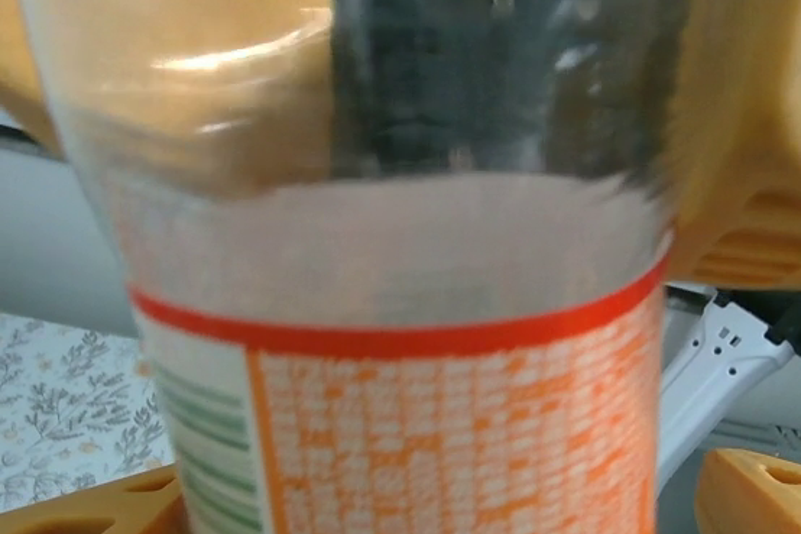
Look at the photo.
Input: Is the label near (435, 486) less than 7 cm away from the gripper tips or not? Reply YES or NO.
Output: YES
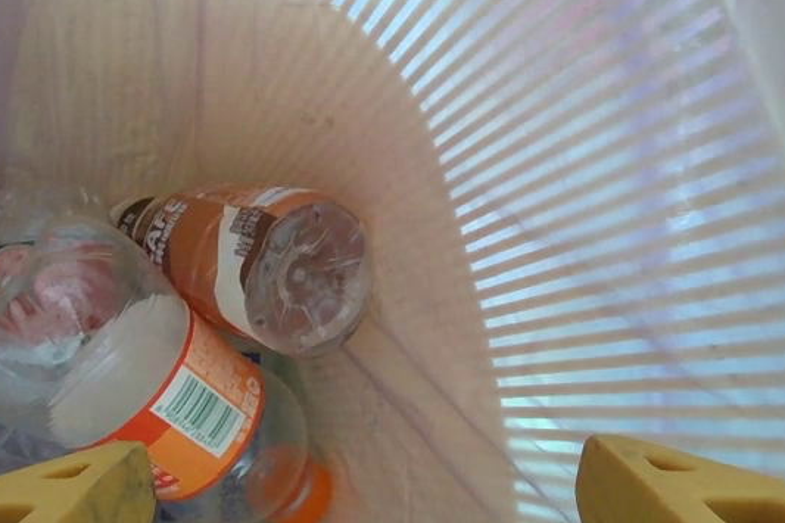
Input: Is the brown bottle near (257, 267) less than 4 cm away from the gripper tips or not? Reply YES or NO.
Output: NO
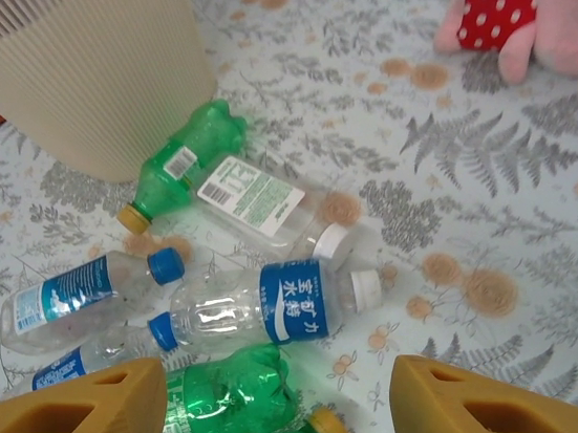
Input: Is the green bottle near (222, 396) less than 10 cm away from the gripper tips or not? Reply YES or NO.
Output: NO
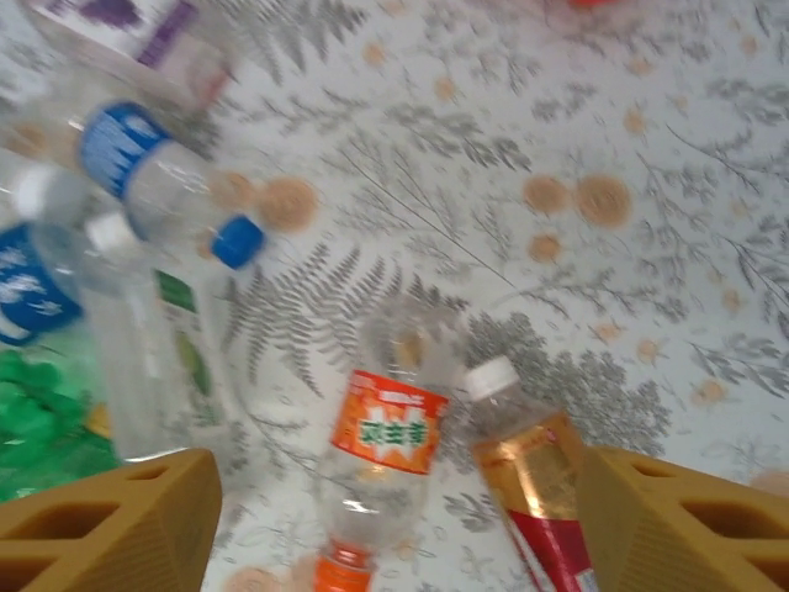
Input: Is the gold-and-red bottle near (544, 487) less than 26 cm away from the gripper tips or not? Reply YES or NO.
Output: YES
